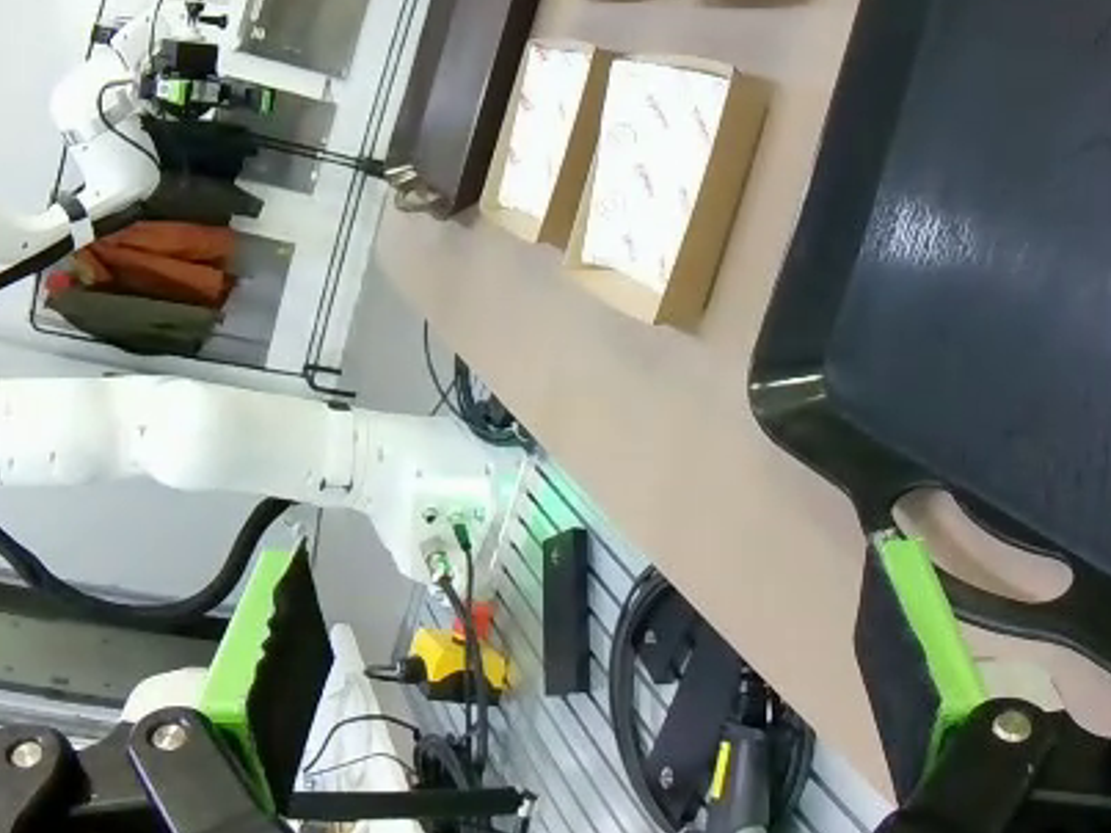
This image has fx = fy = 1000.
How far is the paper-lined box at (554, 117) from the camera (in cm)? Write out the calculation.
Actual size ≈ 14.7 cm
Opposite edges: (520, 235), (576, 45)
Size in pixels = √((576 − 520)² + (235 − 45)²) = 198 px
Distance from the camera = focal length × actual size ÷ size in pixels = 1000 × 14.7 ÷ 198 = 74.2 cm
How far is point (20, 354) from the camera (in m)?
3.944
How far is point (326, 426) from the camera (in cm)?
102.4
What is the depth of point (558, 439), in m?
0.662
